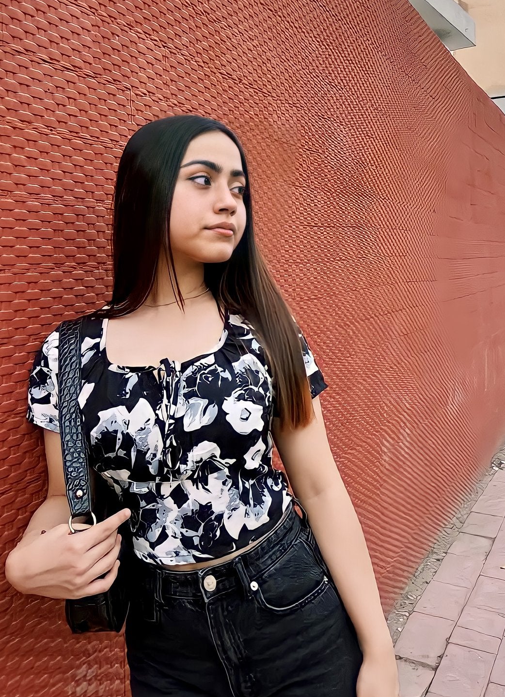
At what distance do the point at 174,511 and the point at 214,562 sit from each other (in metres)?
0.12

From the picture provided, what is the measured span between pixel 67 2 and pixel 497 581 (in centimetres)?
359

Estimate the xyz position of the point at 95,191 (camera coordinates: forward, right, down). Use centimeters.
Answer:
(147, -38, -38)

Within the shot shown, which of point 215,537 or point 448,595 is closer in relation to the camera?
point 215,537

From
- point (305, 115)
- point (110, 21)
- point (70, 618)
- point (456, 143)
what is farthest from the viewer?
point (456, 143)

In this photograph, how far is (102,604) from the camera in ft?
3.40

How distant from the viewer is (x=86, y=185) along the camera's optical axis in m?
1.44

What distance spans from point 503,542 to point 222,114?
3428 mm

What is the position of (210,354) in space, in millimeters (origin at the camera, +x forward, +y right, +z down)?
(1108, -78, 11)

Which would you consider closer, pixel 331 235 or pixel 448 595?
pixel 331 235

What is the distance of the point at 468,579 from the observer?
11.8 feet

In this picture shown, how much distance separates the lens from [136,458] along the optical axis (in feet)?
3.39

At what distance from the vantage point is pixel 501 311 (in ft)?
21.7

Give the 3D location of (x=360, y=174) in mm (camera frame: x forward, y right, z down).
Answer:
(3126, 549, -881)

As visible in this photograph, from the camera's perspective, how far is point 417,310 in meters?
3.95

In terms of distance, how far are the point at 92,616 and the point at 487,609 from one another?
113 inches

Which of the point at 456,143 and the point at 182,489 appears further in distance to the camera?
the point at 456,143

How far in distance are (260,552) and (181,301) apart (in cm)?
51

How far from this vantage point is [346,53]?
9.97 ft

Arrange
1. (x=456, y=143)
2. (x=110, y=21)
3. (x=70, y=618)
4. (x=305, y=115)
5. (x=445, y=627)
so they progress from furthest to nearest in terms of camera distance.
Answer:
(x=456, y=143), (x=445, y=627), (x=305, y=115), (x=110, y=21), (x=70, y=618)

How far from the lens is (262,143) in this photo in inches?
90.0

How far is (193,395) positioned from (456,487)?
13.2 ft

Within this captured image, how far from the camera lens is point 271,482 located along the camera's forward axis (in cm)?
118
